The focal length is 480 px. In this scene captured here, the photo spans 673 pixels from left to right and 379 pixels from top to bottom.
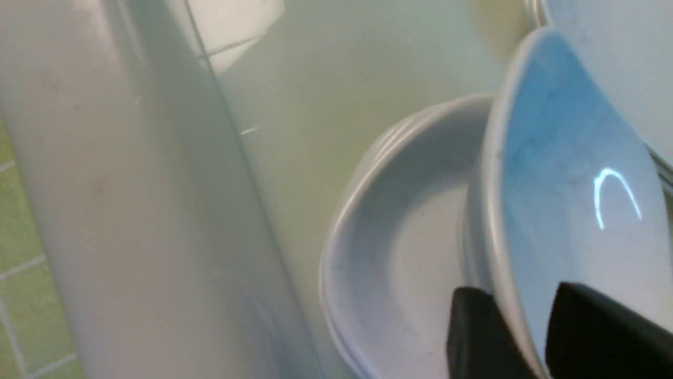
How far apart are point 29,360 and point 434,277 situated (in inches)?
7.53

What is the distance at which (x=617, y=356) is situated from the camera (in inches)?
3.55

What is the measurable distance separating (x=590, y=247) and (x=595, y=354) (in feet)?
0.33

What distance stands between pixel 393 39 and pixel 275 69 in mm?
63

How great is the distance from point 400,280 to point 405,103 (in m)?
0.09

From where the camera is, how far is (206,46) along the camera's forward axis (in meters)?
0.24

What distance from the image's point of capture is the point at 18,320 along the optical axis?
0.22 metres

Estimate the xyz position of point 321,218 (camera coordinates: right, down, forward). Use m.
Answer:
(-0.012, 0.010, 0.236)

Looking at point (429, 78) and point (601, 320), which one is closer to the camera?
point (601, 320)

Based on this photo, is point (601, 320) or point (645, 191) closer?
point (601, 320)

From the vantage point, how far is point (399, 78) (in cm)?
24.5

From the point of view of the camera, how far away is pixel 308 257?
234mm

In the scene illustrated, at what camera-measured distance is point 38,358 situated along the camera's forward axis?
0.22 m

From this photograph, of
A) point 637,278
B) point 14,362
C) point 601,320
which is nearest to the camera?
point 601,320

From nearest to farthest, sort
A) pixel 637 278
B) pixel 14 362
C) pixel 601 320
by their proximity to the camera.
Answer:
pixel 601 320
pixel 637 278
pixel 14 362

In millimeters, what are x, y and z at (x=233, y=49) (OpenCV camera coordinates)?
(-56, -74, 237)

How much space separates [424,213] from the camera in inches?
8.31

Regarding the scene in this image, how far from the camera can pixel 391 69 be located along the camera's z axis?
0.805ft

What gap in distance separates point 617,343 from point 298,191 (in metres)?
0.17

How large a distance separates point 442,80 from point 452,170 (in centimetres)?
6.1

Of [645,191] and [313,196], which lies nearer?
[645,191]

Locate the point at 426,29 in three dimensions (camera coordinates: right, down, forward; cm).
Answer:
(4.2, -8.8, 24.9)

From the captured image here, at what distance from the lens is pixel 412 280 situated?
0.675 ft
